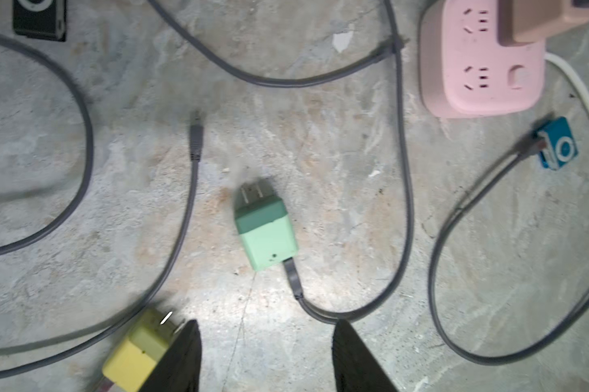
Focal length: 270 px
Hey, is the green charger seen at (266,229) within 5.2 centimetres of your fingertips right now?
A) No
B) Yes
A)
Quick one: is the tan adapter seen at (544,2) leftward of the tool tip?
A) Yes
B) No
B)
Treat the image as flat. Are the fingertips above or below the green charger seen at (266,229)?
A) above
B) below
B)
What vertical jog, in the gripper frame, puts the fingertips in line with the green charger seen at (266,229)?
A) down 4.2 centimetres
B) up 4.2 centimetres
A)
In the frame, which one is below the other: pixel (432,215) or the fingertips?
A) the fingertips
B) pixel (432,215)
A)
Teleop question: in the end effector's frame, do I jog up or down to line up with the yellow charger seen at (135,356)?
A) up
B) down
B)
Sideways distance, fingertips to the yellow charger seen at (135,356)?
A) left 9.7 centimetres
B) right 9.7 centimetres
A)
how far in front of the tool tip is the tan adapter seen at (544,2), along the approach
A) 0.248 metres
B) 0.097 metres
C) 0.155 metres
C)
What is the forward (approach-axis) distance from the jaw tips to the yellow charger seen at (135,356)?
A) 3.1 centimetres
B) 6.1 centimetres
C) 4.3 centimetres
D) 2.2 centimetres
B)
